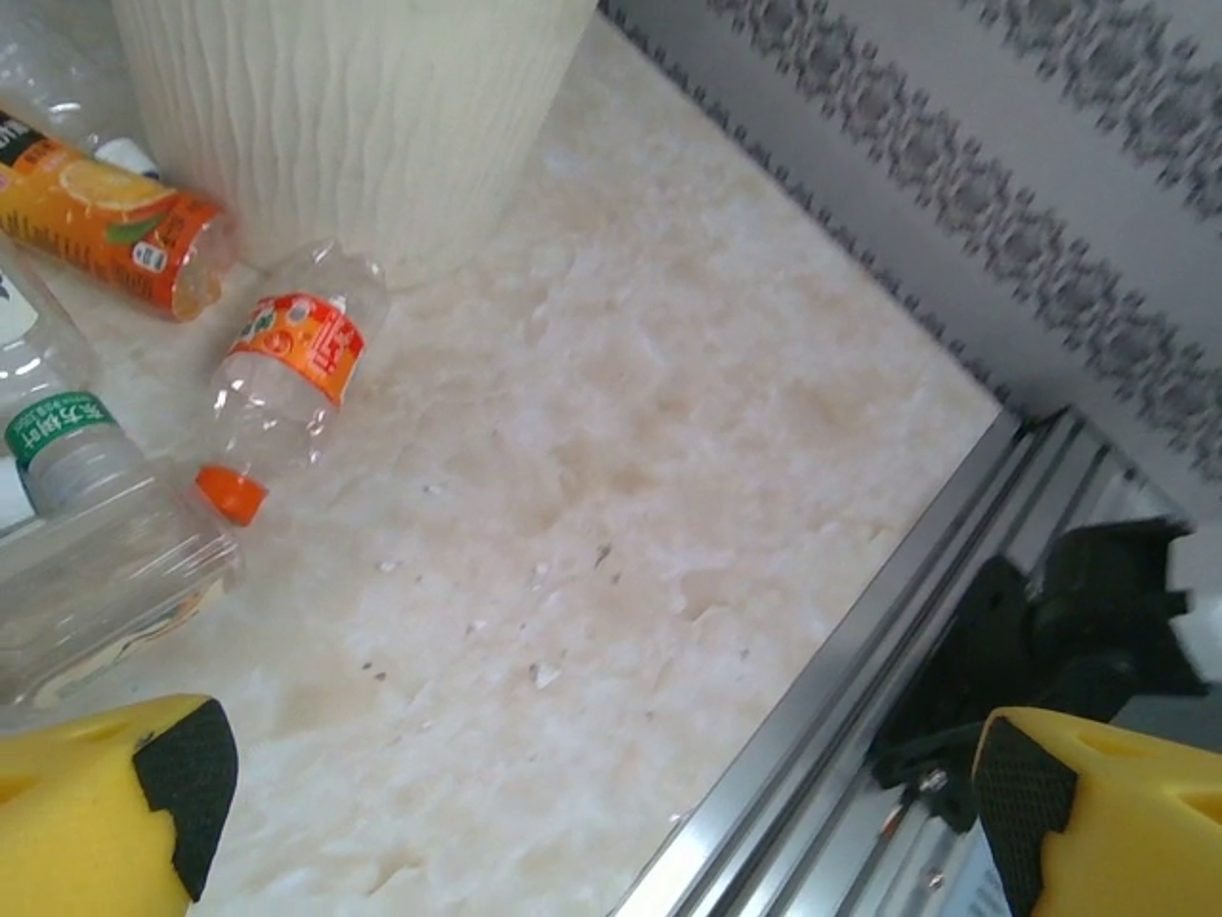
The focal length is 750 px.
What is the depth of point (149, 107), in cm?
37.6
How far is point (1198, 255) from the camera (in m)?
0.55
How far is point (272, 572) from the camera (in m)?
0.36
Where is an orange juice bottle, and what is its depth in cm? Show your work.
Position in the image: (149, 239)
Endpoints: (81, 268), (124, 170)
Span in pixels = √((124 − 81)² + (268 − 170)²) = 107 px
True span ≈ 5.3 cm
Depth = focal length × true span ÷ span in pixels = 750 × 5.3 ÷ 107 = 37.1 cm
